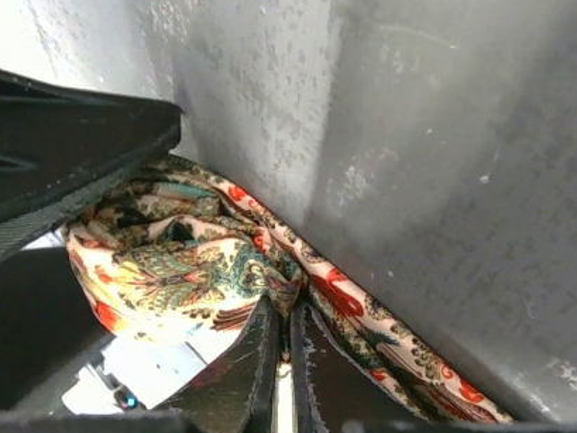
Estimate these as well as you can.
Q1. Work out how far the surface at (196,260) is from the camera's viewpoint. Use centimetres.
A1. 13.0

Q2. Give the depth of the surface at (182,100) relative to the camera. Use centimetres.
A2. 13.4

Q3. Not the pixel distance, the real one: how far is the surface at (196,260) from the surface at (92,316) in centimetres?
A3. 5.1

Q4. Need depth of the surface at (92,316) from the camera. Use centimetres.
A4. 16.1

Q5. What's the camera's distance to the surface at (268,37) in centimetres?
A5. 9.5

